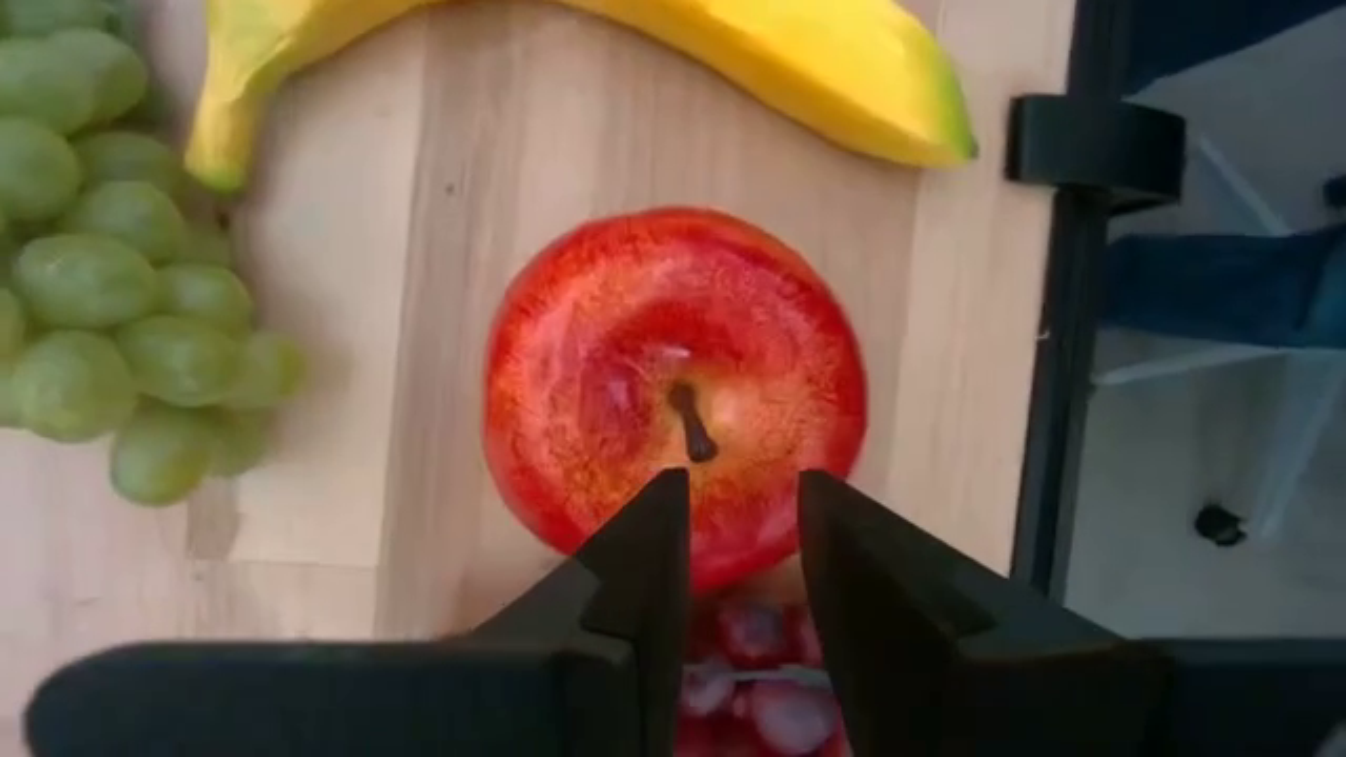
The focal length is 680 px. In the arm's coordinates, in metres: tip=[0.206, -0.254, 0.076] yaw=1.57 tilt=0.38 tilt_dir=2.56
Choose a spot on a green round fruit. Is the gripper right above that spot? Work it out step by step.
Green round fruit: at (87, 282)
Going straight down, the gripper lands at: (710, 482)
Gap right in the image ≈ -0.112 m
Gap up in the image ≈ 0.037 m
Image right, in the arm's axes = (cos(yaw), sin(yaw)) = (cos(1.57), sin(1.57)) = (0.001, 1.000)
Image up, in the arm's axes = (-sin(yaw), cos(yaw)) = (-1.000, 0.001)
Move = gap right × image right + gap up × image up = -0.112 × (0.001, 1.000) + 0.037 × (-1.000, 0.001) = (-0.037, -0.112) m
New position = tip + move = (0.206, -0.254) + (-0.037, -0.112) = (0.169, -0.366) m
Distance to move = √((-0.037)² + (-0.112)²) = 0.118 m
Lined up (within 0.02 m)? 0.118 ≥ 0.02, so no
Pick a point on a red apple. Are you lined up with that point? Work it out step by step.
Red apple: at (676, 350)
Going straight down, the gripper lands at: (710, 482)
Gap right in the image ≈ -0.006 m
Gap up in the image ≈ 0.025 m
Image right, in the arm's axes = (cos(yaw), sin(yaw)) = (cos(1.57), sin(1.57)) = (0.001, 1.000)
Image up, in the arm's axes = (-sin(yaw), cos(yaw)) = (-1.000, 0.001)
Move = gap right × image right + gap up × image up = -0.006 × (0.001, 1.000) + 0.025 × (-1.000, 0.001) = (-0.025, -0.006) m
New position = tip + move = (0.206, -0.254) + (-0.025, -0.006) = (0.181, -0.260) m
Distance to move = √((-0.025)² + (-0.006)²) = 0.026 m
Lined up (within 0.02 m)? 0.026 ≥ 0.02, so no
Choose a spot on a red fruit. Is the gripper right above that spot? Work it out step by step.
Red fruit: at (749, 623)
Going straight down, the gripper lands at: (710, 482)
Gap right in the image ≈ 0.018 m
Gap up in the image ≈ -0.040 m
Image right, in the arm's axes = (cos(yaw), sin(yaw)) = (cos(1.57), sin(1.57)) = (0.001, 1.000)
Image up, in the arm's axes = (-sin(yaw), cos(yaw)) = (-1.000, 0.001)
Move = gap right × image right + gap up × image up = 0.018 × (0.001, 1.000) + (-0.040) × (-1.000, 0.001) = (0.040, 0.018) m
New position = tip + move = (0.206, -0.254) + (0.040, 0.018) = (0.246, -0.236) m
Distance to move = √(0.040² + 0.018²) = 0.044 m
Lined up (within 0.02 m)? 0.044 ≥ 0.02, so no
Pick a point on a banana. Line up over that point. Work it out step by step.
Banana: at (838, 59)
Going straight down, the gripper lands at: (710, 482)
Gap right in the image ≈ 0.040 m
Gap up in the image ≈ 0.095 m
Image right, in the arm's axes = (cos(yaw), sin(yaw)) = (cos(1.57), sin(1.57)) = (0.001, 1.000)
Image up, in the arm's axes = (-sin(yaw), cos(yaw)) = (-1.000, 0.001)
Move = gap right × image right + gap up × image up = 0.040 × (0.001, 1.000) + 0.095 × (-1.000, 0.001) = (-0.095, 0.040) m
New position = tip + move = (0.206, -0.254) + (-0.095, 0.040) = (0.111, -0.214) m
Distance to move = √((-0.095)² + 0.040²) = 0.103 m
Lined up to begin with (within 0.02 m)? 0.103 ≥ 0.02, so no
